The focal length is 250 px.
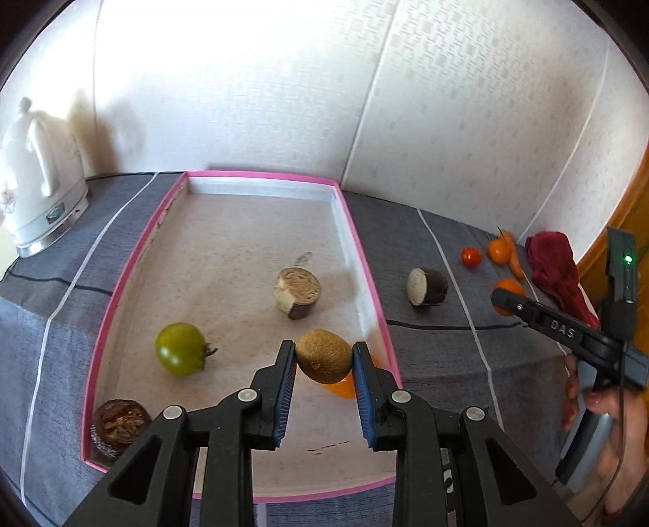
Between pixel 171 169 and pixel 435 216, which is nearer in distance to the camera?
pixel 171 169

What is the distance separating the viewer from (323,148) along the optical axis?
0.285 m

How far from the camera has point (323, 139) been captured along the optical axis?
0.276 metres

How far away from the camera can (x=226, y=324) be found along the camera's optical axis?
0.169 m

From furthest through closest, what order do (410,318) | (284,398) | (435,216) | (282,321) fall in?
(435,216), (410,318), (282,321), (284,398)

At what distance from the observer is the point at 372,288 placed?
7.28 inches

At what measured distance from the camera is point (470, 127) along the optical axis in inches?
9.69

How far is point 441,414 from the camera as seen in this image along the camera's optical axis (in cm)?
6.8

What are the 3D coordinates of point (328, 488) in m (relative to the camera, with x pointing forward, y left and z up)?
(0.111, -0.004, -0.124)

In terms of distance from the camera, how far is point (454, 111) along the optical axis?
0.232 m

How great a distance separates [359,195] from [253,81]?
212 mm

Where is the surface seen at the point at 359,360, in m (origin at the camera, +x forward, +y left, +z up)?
(0.101, -0.016, -0.033)

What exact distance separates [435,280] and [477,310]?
8.9 centimetres

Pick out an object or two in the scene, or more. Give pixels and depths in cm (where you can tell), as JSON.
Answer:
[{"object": "pink-rimmed tray", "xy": [331, 263], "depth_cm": 23.3}, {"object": "brown kiwi", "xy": [323, 356], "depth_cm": 10.5}, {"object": "white kettle", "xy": [37, 178]}, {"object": "green tomato", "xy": [181, 348], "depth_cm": 12.2}, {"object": "orange fruit", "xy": [341, 387]}]

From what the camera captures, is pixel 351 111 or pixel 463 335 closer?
pixel 463 335

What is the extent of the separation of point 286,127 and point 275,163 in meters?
0.053

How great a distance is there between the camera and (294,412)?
14.0cm

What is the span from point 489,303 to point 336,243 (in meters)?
0.200
